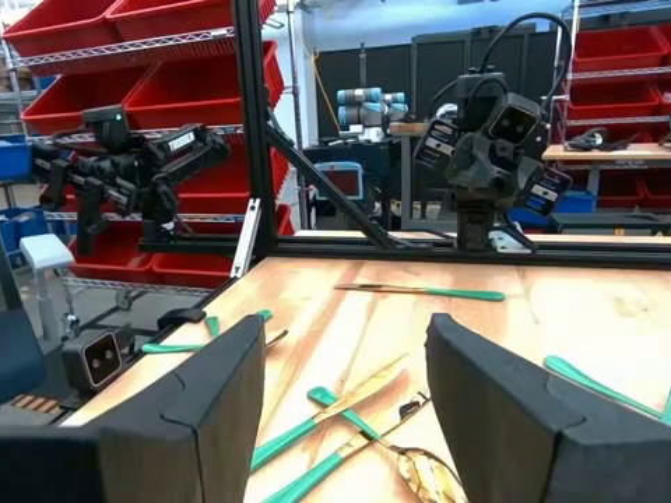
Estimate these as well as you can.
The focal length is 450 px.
Along the approach vector, what's the offset from the TCP to the knife @ 392,418? About 20.8 cm
Could you tell me the side and height adjustment to line the gripper up with the knife @ 392,418? Right 6.2 cm, down 20.4 cm
